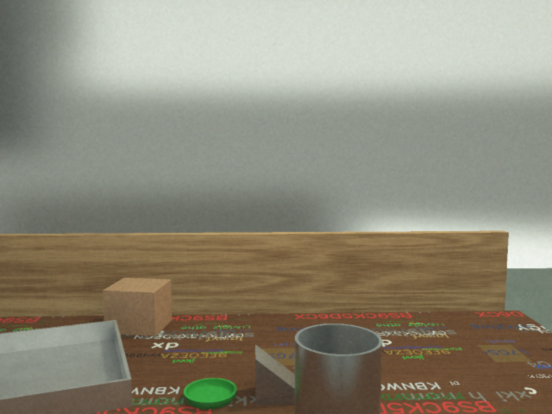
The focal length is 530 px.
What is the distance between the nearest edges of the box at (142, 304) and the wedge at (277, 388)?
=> 23.2 centimetres
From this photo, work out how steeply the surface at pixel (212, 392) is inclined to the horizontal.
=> 0 deg
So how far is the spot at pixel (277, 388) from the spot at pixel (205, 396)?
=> 8.6 centimetres
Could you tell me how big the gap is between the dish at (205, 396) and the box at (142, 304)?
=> 19.3 centimetres
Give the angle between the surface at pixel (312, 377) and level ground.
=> 90 deg
